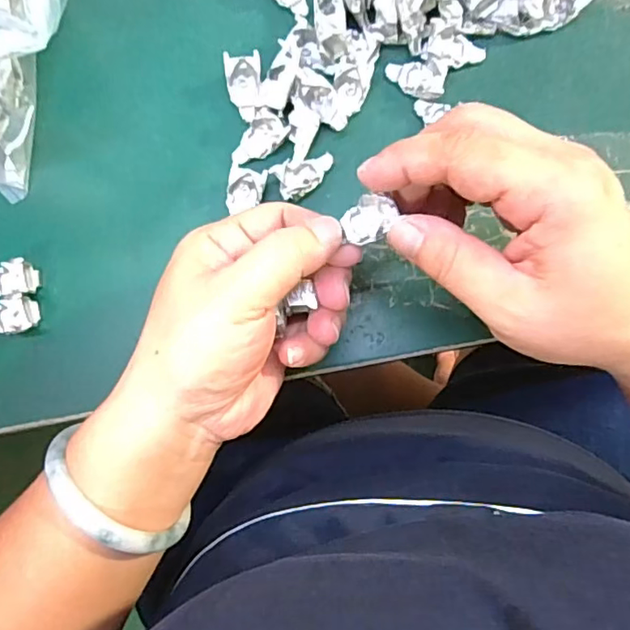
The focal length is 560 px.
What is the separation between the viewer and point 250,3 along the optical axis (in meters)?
0.31

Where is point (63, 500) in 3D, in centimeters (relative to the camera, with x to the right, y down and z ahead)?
(-9.8, 7.2, 21.2)

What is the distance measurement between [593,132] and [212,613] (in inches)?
10.98

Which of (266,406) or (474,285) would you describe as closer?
(474,285)

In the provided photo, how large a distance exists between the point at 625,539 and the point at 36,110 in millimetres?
338

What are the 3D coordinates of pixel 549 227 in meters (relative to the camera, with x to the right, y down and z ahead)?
(0.076, -0.028, 0.185)

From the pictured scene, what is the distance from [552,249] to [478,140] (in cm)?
4.3

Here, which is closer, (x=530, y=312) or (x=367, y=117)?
(x=530, y=312)

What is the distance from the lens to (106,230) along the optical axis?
299mm

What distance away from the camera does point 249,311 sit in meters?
0.20

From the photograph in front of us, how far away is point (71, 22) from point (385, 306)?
0.764 ft

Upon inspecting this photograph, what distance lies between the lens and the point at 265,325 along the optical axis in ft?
0.68

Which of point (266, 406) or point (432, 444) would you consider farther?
point (432, 444)

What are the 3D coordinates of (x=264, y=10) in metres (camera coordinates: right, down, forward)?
(-0.027, -0.161, 0.306)

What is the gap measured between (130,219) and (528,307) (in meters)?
0.21

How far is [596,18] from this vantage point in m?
0.30

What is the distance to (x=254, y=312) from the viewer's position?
20.5 centimetres

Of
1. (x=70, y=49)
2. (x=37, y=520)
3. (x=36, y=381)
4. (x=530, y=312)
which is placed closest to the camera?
(x=530, y=312)

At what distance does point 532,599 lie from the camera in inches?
6.46

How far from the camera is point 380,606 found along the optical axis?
169 mm

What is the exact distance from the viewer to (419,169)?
0.20m

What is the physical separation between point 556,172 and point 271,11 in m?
0.20

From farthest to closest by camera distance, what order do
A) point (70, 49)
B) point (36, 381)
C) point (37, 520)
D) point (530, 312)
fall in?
1. point (70, 49)
2. point (36, 381)
3. point (37, 520)
4. point (530, 312)
